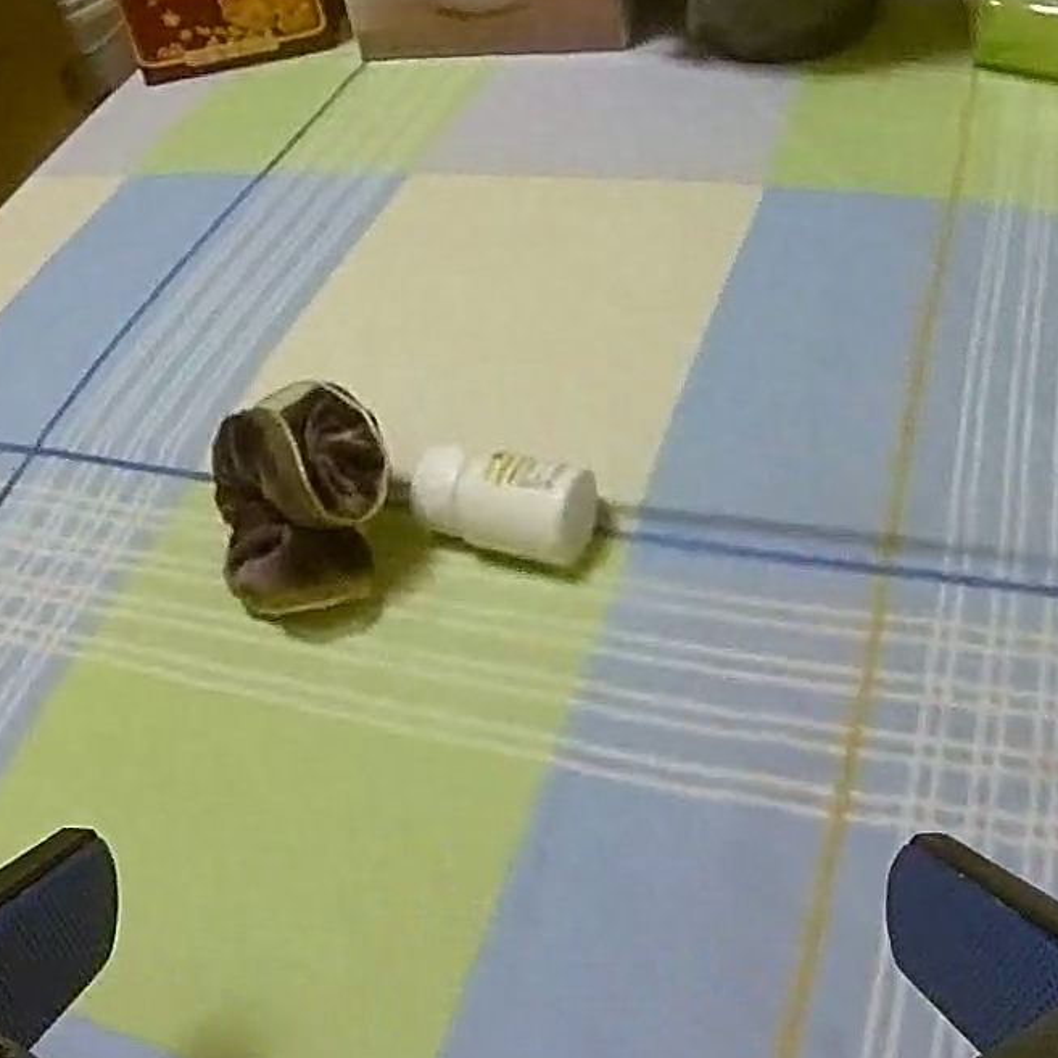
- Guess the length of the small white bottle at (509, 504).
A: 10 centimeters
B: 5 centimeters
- B
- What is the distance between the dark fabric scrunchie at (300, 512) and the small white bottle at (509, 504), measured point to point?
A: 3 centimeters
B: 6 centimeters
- B
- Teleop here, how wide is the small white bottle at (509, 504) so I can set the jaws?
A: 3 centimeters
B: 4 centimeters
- A
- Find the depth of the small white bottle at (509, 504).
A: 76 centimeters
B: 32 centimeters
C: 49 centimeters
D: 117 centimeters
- B
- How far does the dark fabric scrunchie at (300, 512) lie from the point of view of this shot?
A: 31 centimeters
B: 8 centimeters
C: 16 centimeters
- A
